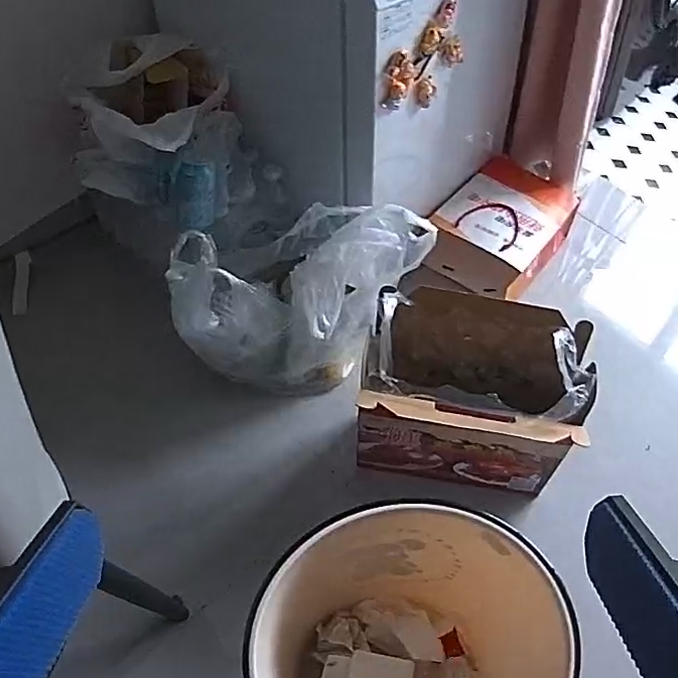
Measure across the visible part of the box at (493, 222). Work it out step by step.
True size ≈ 22.0 cm
Edge pixels: (450, 198), (551, 256)
Apparent size = √((551 - 450)² + (256 - 198)²) = 116 px
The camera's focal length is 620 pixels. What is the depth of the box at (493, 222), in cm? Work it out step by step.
Distance = focal length × true size / apparent size = 620 × 22.0 / 116 = 117.6 cm
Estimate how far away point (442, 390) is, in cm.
72.1
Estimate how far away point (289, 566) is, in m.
0.435
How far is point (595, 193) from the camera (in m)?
1.339
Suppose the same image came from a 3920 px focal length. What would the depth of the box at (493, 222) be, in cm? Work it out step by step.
Distance = focal length × true size / apparent size = 3920 × 22.0 / 116 = 743.4 cm
